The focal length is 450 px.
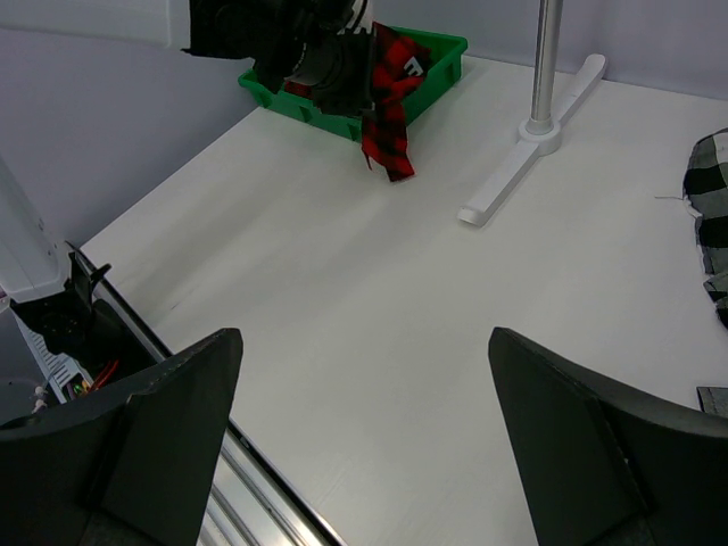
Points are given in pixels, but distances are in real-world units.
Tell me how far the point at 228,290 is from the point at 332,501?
0.315 metres

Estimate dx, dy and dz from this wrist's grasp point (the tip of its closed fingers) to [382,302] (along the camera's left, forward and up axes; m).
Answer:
(-0.018, 0.379, -0.009)

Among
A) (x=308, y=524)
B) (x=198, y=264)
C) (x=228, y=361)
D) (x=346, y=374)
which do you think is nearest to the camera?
(x=228, y=361)

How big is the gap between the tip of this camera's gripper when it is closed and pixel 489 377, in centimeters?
32.7

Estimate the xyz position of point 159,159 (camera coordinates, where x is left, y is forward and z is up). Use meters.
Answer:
(0.394, 0.834, 0.222)

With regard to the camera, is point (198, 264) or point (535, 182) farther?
point (198, 264)

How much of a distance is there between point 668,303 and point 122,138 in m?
0.845

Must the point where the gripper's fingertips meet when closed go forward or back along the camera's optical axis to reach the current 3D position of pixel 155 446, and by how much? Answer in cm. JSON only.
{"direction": "back", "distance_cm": 5.8}

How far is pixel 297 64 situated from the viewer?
1.366 feet

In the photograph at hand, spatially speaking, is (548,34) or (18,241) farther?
(548,34)

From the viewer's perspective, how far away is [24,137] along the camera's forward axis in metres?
0.673

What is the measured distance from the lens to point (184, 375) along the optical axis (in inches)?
4.16

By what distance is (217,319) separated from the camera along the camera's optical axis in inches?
22.84

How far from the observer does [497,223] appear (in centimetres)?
55.4

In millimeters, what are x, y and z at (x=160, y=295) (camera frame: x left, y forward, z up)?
(298, 636, -25)

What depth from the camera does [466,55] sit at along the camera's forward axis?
83.1 centimetres

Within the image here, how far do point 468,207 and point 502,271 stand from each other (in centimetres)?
9.4

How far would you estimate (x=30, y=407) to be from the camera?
571mm

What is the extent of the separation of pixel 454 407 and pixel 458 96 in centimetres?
53.0

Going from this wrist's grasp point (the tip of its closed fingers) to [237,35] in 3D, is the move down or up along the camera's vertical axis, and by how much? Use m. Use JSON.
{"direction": "up", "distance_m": 0.226}

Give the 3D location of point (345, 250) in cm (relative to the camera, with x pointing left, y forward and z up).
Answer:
(3.1, 59.4, 3.6)

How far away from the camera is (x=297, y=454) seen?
0.445 m

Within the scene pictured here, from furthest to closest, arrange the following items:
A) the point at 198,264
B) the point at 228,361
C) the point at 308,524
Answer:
the point at 198,264 > the point at 308,524 > the point at 228,361

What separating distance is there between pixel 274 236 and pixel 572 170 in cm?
41.6

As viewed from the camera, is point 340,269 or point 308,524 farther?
point 340,269

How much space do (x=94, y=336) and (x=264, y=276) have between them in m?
0.215

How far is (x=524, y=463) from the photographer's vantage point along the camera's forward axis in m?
0.118
